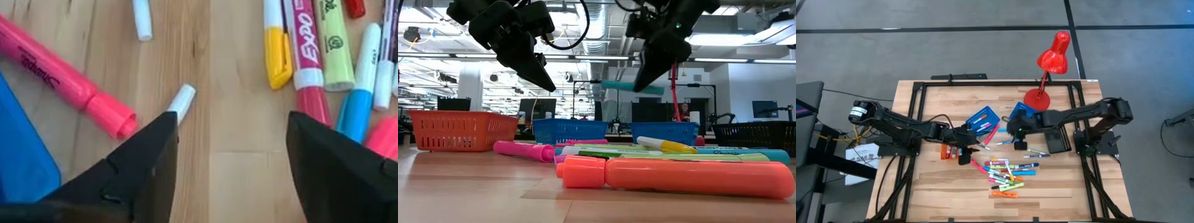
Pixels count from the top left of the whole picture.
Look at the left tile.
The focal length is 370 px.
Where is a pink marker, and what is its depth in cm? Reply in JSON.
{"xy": [51, 72], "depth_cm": 20.7}
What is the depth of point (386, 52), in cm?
22.5
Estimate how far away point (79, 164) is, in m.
0.20
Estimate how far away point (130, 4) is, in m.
0.24
